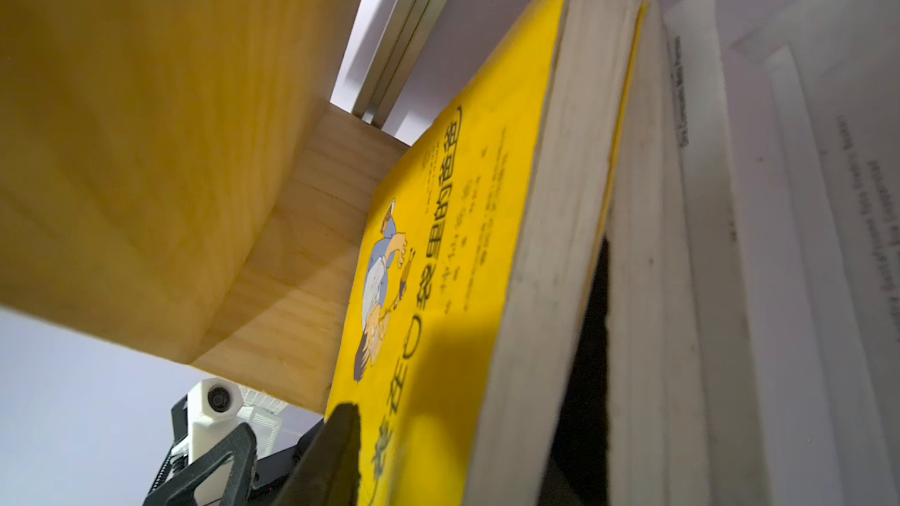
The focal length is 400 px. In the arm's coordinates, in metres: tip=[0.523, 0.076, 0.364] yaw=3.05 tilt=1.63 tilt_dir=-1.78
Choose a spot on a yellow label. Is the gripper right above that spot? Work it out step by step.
Yellow label: pixel (438, 301)
Where the gripper would land: (417, 420)
Error right in the picture: about 0.023 m
Error up in the picture: about 0.012 m
Picture right, in the arm's axes = (cos(yaw), sin(yaw)) = (cos(3.05), sin(3.05)) = (-0.996, 0.091)
Picture up, in the arm's axes = (-sin(yaw), cos(yaw)) = (-0.091, -0.996)
Move = error right * picture right + error up * picture up = 0.023 * (-0.996, 0.091) + 0.012 * (-0.091, -0.996) = (-0.024, -0.010) m
New position = tip + move = (0.523, 0.076) + (-0.024, -0.010) = (0.499, 0.066) m
Length of the move = sqrt((-0.024)^2 + (-0.010)^2) = 0.026 m
Lined up (within 0.02 m)? 0.026 >= 0.02, so no
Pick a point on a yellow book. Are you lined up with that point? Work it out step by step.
Yellow book: pixel (481, 240)
Where the gripper would land: (417, 420)
Error right in the picture: about 0.043 m
Error up in the picture: about 0.006 m
Picture right, in the arm's axes = (cos(yaw), sin(yaw)) = (cos(3.05), sin(3.05)) = (-0.996, 0.091)
Picture up, in the arm's axes = (-sin(yaw), cos(yaw)) = (-0.091, -0.996)
Move = error right * picture right + error up * picture up = 0.043 * (-0.996, 0.091) + 0.006 * (-0.091, -0.996) = (-0.043, -0.002) m
New position = tip + move = (0.523, 0.076) + (-0.043, -0.002) = (0.480, 0.074) m
Length of the move = sqrt((-0.043)^2 + (-0.002)^2) = 0.043 m
Lined up (within 0.02 m)? 0.043 >= 0.02, so no
